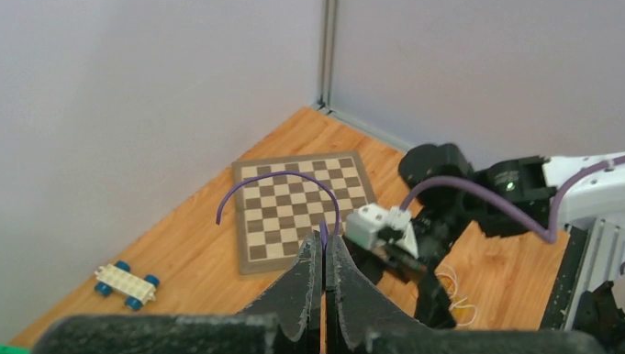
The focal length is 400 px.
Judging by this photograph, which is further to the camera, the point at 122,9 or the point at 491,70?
the point at 491,70

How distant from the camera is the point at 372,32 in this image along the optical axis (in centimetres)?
92.4

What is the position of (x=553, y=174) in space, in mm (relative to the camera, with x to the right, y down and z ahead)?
(262, -3, 419)

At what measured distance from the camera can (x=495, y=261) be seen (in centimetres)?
76.3

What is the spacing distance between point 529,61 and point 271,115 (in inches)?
22.11

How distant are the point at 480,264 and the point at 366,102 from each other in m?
0.507

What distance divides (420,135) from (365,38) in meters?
0.275

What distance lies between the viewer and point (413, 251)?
1.413 feet

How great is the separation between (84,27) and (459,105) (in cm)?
72.8

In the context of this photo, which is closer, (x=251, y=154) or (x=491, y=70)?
(x=491, y=70)

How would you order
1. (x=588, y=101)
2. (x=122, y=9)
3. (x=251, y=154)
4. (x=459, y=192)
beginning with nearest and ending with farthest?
(x=459, y=192) < (x=122, y=9) < (x=588, y=101) < (x=251, y=154)

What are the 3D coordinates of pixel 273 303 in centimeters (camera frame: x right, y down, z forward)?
(-0.8, 2.7, 8.3)

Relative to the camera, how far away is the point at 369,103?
3.444 feet

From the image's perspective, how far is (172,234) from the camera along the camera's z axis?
2.571ft

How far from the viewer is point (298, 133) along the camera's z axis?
1.004 m

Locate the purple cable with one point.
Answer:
(286,172)

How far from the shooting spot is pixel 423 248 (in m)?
0.449

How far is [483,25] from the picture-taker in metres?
0.769
